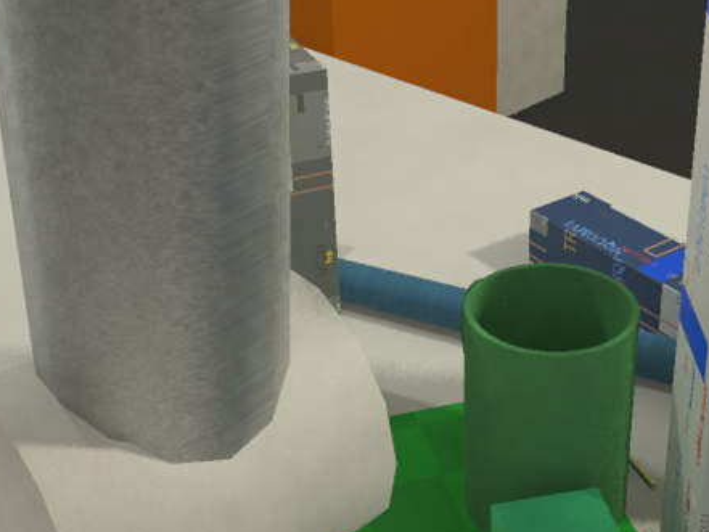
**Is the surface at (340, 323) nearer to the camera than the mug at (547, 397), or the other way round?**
surface at (340, 323)

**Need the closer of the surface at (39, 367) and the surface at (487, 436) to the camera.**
surface at (39, 367)

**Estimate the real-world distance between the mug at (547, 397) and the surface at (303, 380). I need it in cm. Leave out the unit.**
14.6

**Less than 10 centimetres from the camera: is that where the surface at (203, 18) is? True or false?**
False

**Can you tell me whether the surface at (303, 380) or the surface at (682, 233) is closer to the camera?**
surface at (303, 380)

